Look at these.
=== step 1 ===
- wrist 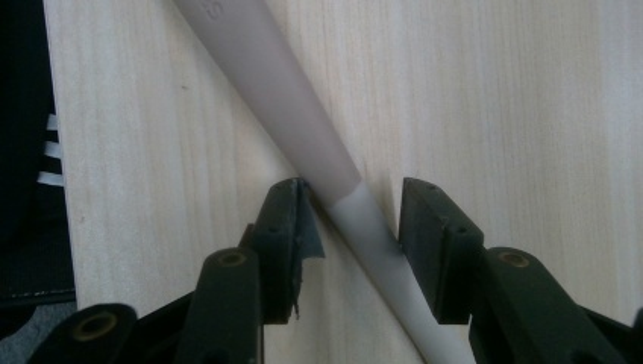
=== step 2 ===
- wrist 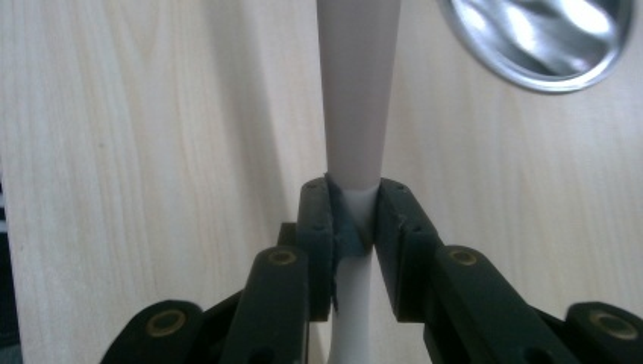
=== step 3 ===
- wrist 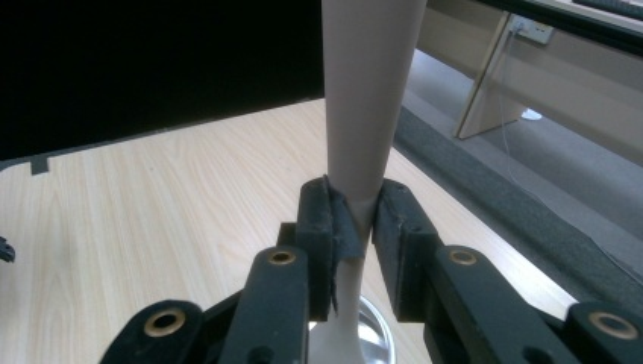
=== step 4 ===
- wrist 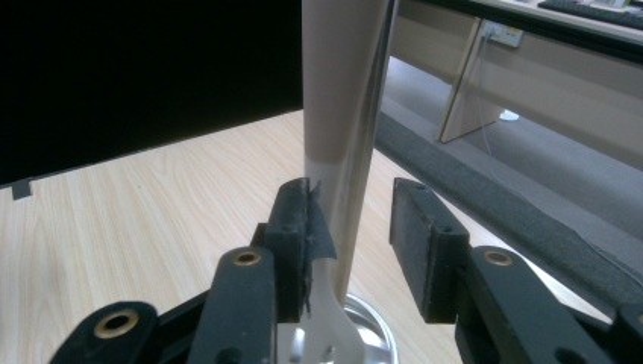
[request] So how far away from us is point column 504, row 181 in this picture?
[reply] 1.696 m or so.
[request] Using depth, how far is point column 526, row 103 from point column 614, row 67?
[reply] Close to 0.324 m.
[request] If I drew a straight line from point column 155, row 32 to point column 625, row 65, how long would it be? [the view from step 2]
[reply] 0.282 m
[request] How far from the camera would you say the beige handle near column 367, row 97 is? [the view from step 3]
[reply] Looks like 0.074 m.
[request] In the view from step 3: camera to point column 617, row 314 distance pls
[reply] It's 0.058 m away.
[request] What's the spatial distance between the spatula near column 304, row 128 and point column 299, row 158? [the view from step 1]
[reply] The distance is about 0.011 m.
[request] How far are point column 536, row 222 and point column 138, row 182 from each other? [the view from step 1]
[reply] About 0.144 m.
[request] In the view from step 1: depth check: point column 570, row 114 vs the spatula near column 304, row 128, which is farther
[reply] I think point column 570, row 114.
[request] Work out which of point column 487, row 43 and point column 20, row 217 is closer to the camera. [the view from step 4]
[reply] Point column 20, row 217.
